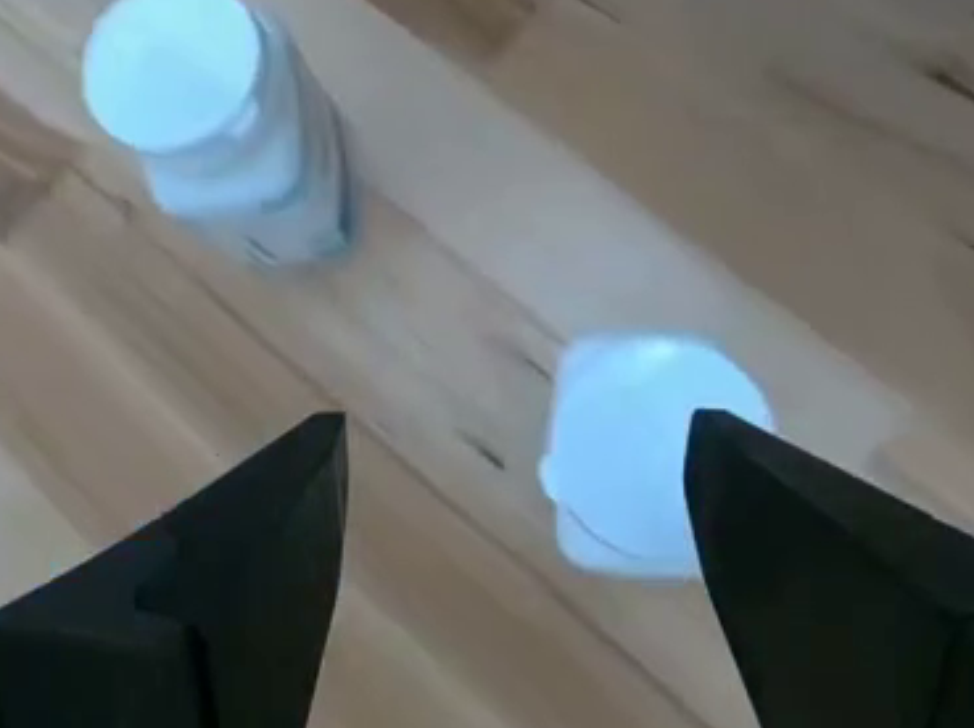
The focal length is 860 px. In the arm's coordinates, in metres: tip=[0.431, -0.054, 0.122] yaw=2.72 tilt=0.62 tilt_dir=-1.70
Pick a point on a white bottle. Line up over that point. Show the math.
White bottle: pixel (655, 457)
Where the gripper would land: (553, 468)
Error right in the picture ≈ 0.018 m
Error up in the picture ≈ 0.001 m
Picture right, in the arm's axes = (cos(yaw), sin(yaw)) = (cos(2.72), sin(2.72)) = (-0.912, 0.409)
Picture up, in the arm's axes = (-sin(yaw), cos(yaw)) = (-0.409, -0.912)
Move = error right × picture right + error up × picture up = 0.018 × (-0.912, 0.409) + 0.001 × (-0.409, -0.912) = (-0.017, 0.006) m
Goal = tip + move = (0.431, -0.054) + (-0.017, 0.006) = (0.414, -0.048) m
Length of the move = √((-0.017)² + 0.006²) = 0.018 m
Already lined up (within 0.02 m)? 0.018 < 0.02, so yes
